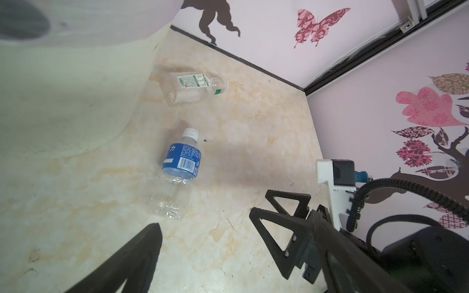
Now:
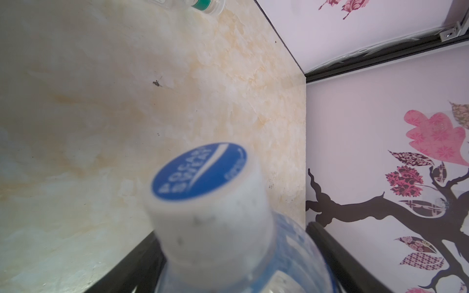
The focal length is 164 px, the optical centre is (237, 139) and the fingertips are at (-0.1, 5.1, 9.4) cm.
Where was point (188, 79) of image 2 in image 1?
[219, 131]
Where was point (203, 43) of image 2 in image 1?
[222, 109]
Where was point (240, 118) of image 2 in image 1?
[255, 142]
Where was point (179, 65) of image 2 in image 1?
[213, 126]
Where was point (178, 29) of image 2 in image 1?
[208, 108]
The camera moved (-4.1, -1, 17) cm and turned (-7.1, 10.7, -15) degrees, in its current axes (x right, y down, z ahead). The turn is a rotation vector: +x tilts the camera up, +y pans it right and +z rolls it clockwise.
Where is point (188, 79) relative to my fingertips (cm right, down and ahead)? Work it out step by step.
Match in image 1: (219, 131)
Lens distortion: small, but non-square pixels can throw off triangulation
Estimated depth: about 24.0 cm
Right of the camera: about -7.2 cm
Down from the camera: about -8.3 cm
From the fingertips = (right, down, depth) - fingertips = (-7.2, -8.3, 24.0) - (-0.1, 5.1, 9.4) = (-7.1, -13.4, 14.6) cm
Is that point where the fingertips would close? no
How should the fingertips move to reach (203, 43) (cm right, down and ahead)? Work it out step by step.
Match in image 1: (222, 109)
Lens distortion: small, but non-square pixels can throw off triangulation
Estimated depth: about 26.6 cm
Right of the camera: about -5.5 cm
Down from the camera: about -14.5 cm
From the fingertips = (right, down, depth) - fingertips = (-5.5, -14.5, 26.6) - (-0.1, 5.1, 9.4) = (-5.4, -19.6, 17.2) cm
Is that point where the fingertips would close? no
